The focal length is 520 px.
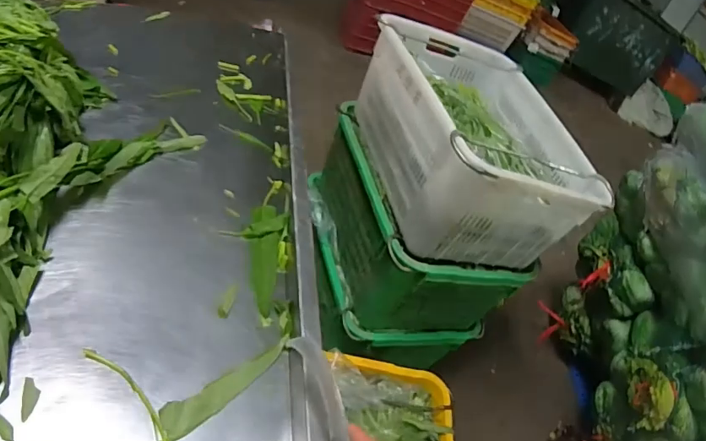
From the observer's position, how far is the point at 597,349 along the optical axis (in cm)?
159.7

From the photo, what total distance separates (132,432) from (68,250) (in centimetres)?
23.3

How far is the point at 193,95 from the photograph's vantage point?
0.798 m

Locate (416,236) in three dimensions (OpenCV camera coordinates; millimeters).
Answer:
(129, 31, 1065)

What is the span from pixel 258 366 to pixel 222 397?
5.5 centimetres

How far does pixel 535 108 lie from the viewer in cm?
123.0

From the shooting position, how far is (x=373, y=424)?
107.2cm

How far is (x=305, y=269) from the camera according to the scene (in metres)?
0.588

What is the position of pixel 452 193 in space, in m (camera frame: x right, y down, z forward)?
(0.189, -0.055, 0.989)

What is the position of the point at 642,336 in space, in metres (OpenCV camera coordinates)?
(0.855, 0.298, 1.335)

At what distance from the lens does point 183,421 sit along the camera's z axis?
1.429 ft

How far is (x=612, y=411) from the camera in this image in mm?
1400

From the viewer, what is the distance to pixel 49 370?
418 mm

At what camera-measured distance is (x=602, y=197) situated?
1.019 metres
